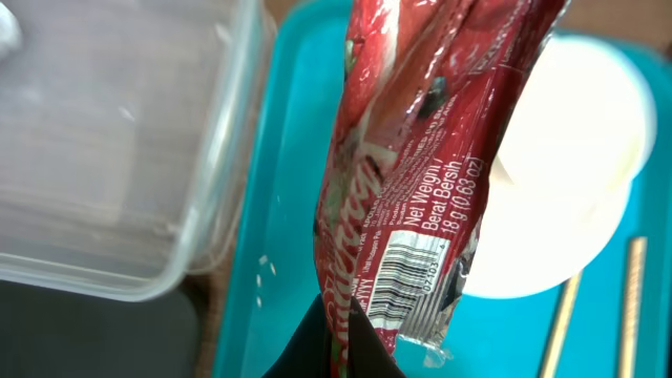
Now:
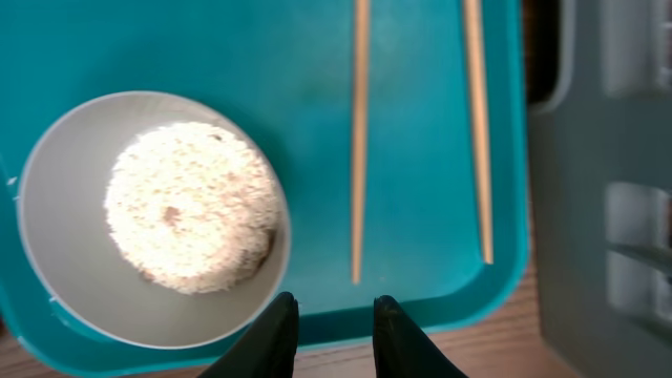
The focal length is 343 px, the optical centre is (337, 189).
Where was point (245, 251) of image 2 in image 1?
out of view
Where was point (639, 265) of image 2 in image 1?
out of view
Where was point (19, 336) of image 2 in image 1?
out of view
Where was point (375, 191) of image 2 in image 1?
out of view
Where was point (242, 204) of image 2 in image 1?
out of view
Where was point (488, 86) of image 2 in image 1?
out of view
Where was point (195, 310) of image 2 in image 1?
out of view
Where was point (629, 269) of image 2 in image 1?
out of view
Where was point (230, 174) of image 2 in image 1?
out of view
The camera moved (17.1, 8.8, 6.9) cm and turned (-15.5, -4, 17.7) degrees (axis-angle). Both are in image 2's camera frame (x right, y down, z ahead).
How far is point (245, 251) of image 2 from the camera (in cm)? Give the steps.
In image 1: out of view, so can't triangulate
Depth: about 18.5 cm
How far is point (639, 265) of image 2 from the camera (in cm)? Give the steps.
In image 1: out of view, so can't triangulate
Depth: about 13.9 cm
